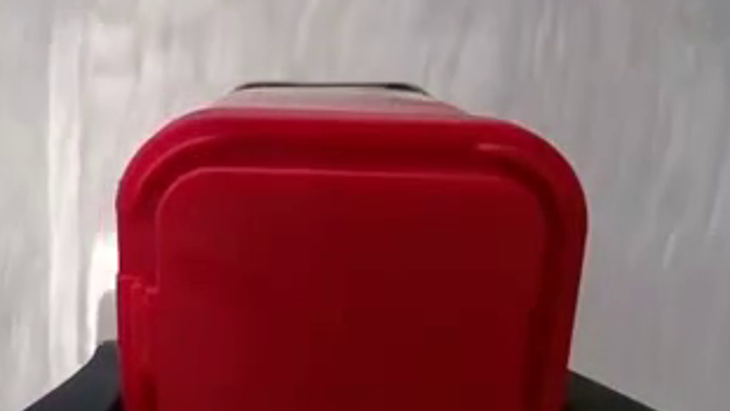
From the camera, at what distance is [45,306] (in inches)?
8.50

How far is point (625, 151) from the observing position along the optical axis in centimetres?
25.4

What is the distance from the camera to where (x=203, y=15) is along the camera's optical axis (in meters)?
0.237

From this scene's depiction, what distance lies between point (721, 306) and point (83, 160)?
202mm

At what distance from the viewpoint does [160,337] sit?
7.4 cm

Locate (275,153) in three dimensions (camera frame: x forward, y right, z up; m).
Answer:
(0.072, -0.009, 0.005)

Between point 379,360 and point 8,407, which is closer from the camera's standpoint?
point 379,360

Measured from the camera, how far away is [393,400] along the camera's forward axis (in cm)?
7.8

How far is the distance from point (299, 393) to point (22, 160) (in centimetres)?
17.7

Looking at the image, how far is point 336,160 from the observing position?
0.240 feet

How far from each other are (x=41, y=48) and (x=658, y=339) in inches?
8.29

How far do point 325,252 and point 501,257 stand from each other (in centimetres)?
1.7

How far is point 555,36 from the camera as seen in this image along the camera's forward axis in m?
0.256

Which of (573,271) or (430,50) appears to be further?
(430,50)

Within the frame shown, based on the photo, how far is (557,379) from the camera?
80mm

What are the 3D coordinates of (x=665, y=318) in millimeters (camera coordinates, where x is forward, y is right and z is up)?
(249, 91, -35)

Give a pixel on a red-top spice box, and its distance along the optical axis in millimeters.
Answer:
(350, 372), 77 millimeters
